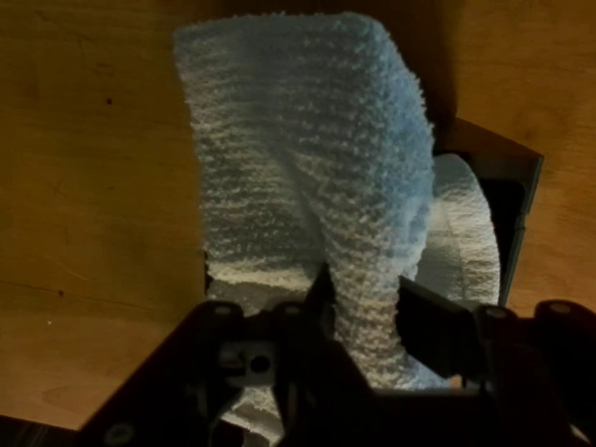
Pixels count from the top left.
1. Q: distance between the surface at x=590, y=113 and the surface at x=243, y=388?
28.7 cm.
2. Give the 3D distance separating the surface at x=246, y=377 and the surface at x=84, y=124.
27.4 cm.
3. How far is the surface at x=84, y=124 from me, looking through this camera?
32.2 cm.
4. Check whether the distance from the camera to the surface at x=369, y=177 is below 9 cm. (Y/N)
N.
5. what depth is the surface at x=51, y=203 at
34.8 cm.
